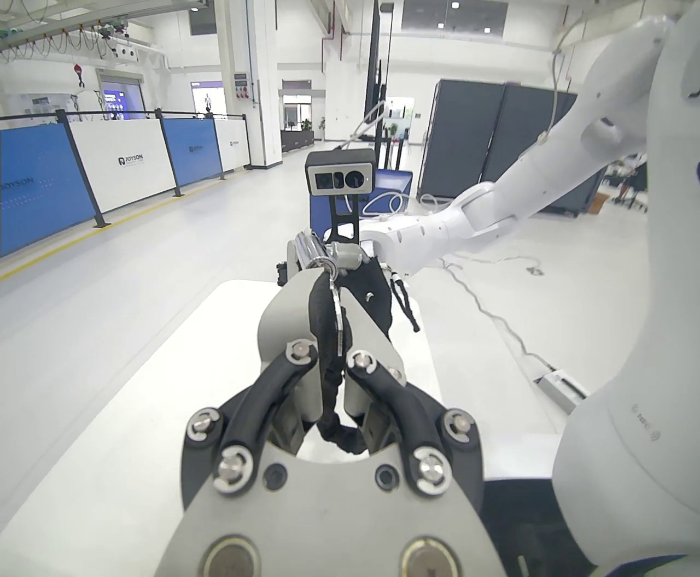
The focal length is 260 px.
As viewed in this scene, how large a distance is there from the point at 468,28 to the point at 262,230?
6224 millimetres

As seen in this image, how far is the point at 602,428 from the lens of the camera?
27.8 centimetres

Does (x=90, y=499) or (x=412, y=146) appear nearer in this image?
(x=90, y=499)

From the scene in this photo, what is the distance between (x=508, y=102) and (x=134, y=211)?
4.777 metres

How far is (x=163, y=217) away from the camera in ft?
10.229

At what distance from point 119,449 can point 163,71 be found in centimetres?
721.5

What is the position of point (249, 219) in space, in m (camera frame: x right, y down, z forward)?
(-1.019, -0.874, 3.096)

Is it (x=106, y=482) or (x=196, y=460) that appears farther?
(x=106, y=482)

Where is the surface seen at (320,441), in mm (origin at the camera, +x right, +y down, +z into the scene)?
(-23, 236, 408)

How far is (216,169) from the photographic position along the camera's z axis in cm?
447.9

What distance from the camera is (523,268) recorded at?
7.452 ft

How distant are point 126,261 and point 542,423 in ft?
9.863

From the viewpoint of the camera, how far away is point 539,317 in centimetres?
169.2

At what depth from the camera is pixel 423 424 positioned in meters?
0.070

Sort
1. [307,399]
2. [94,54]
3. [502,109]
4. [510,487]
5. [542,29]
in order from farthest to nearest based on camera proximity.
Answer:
[542,29]
[94,54]
[502,109]
[510,487]
[307,399]

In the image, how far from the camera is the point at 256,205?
3.531 m

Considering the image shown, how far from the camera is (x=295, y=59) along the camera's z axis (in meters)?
5.742

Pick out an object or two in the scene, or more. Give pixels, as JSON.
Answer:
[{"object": "key", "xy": [337, 318]}]
